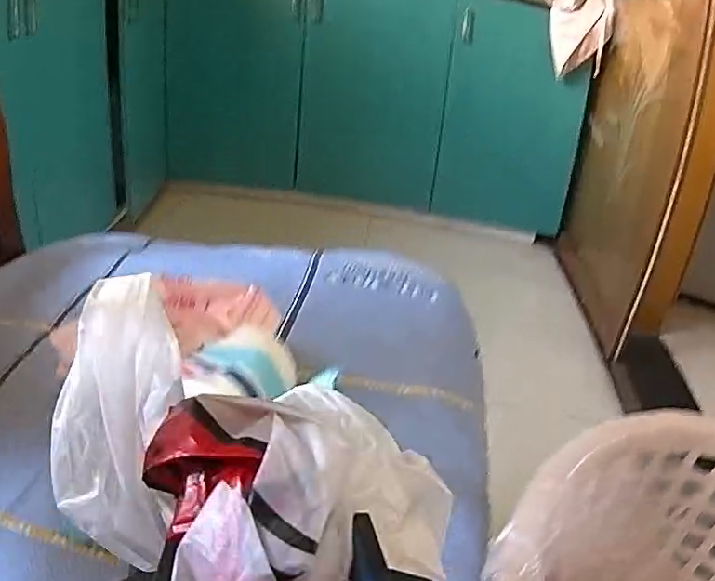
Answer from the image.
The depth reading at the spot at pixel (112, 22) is 121 centimeters.
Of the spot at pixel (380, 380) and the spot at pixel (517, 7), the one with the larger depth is the spot at pixel (517, 7).
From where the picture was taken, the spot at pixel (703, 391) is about 124 centimeters away.
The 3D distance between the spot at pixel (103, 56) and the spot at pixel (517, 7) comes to 111 centimeters.
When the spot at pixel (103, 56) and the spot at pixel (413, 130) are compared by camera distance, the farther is the spot at pixel (413, 130).
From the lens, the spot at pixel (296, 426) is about 11 centimeters away.
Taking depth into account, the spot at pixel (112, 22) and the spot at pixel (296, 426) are 142 centimeters apart.
